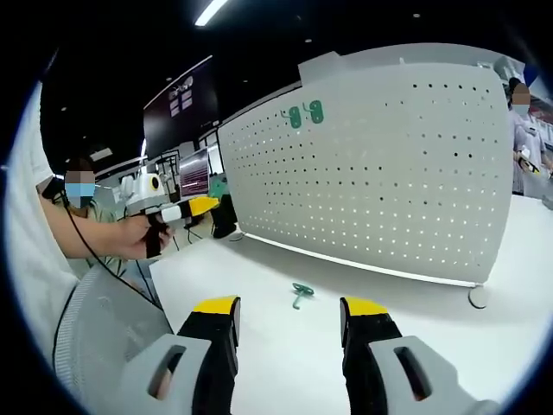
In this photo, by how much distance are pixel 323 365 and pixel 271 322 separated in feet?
0.38

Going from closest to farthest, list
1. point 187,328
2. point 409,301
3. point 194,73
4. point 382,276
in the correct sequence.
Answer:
point 187,328, point 409,301, point 382,276, point 194,73

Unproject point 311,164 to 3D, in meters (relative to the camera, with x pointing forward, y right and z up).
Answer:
(0.347, 0.048, 0.095)

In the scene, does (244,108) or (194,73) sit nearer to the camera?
(194,73)

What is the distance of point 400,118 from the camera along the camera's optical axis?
0.21 metres

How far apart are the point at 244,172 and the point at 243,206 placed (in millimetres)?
114

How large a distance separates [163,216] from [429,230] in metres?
0.43

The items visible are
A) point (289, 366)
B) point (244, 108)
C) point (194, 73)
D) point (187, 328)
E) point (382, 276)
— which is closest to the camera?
point (187, 328)

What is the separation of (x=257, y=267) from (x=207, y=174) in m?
0.55

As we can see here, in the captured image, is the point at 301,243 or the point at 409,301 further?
the point at 301,243

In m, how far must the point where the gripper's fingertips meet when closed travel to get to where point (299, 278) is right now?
0.25

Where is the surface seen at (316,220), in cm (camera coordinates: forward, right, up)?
(39.1, 6.4, -1.7)

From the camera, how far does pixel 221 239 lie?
632mm

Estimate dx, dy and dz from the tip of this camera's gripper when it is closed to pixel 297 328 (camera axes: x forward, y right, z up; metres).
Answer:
(0.116, 0.006, -0.123)

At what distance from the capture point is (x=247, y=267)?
0.43 meters

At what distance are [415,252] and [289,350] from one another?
26.2cm

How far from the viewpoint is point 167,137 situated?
728mm

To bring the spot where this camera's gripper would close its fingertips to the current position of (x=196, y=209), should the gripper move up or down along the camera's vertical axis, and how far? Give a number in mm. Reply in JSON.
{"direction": "up", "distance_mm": 61}

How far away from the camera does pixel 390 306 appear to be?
236 millimetres

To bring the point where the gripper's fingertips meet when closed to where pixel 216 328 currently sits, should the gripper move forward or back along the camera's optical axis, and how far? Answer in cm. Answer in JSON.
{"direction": "back", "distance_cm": 6.3}

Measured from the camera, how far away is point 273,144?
1.281 ft

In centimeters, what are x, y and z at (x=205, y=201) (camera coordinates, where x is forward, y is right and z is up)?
(26.7, -12.8, 1.9)

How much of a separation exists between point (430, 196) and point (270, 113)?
0.35 meters

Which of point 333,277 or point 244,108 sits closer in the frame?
point 333,277

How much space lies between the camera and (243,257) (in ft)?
1.59

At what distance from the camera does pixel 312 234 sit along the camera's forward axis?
0.41 meters

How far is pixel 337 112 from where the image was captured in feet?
0.89
